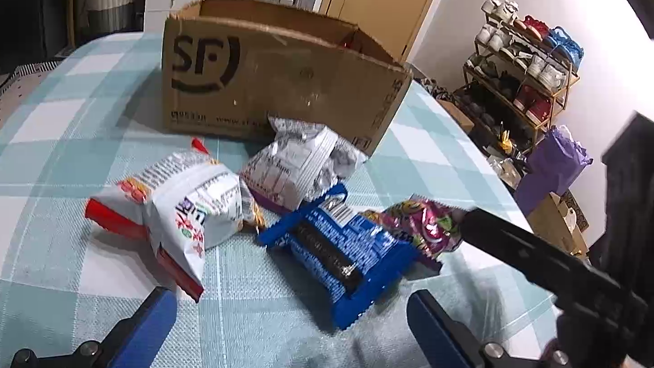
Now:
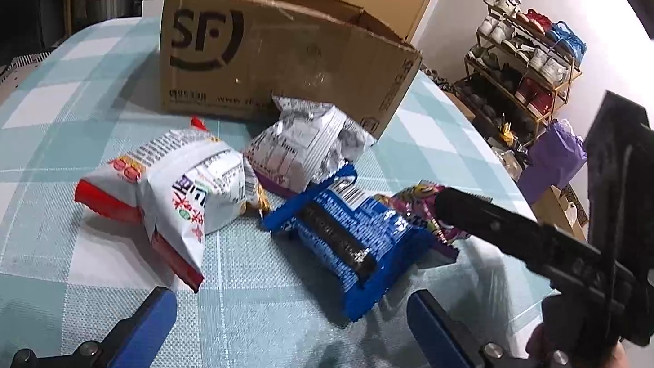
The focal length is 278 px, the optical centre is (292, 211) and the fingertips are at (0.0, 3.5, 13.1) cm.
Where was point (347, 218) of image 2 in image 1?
[336, 235]
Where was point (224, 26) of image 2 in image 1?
[222, 51]
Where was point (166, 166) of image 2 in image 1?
[169, 189]
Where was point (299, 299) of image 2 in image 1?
[292, 309]
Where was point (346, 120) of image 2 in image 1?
[338, 140]
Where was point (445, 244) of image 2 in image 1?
[429, 258]
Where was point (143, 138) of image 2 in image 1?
[147, 157]
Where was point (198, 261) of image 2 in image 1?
[199, 274]
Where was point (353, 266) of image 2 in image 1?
[341, 279]
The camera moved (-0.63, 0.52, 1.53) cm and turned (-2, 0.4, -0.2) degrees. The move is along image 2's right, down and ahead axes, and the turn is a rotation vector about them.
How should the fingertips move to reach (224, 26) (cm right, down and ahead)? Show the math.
In image 1: (222, 51)
Lens distortion: too large to triangulate
Estimated depth: about 18.2 cm
Right of the camera: about -5.4 cm
Down from the camera: about -14.9 cm
Offset = (right, down, depth) - fingertips = (-5.4, -14.9, 18.2) - (0.0, 3.5, 13.1) = (-5.4, -18.4, 5.1) cm
Would closing now pinch that exact spot? no
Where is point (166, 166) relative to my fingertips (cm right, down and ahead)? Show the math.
In image 1: (169, 189)
Lens distortion: too large to triangulate
Estimated depth: about 13.2 cm
Right of the camera: about -6.5 cm
Down from the camera: about -2.3 cm
Offset = (right, down, depth) - fingertips = (-6.5, -2.3, 13.2) - (0.0, 3.5, 13.1) = (-6.5, -5.8, 0.1) cm
Would closing now pinch that exact spot? no
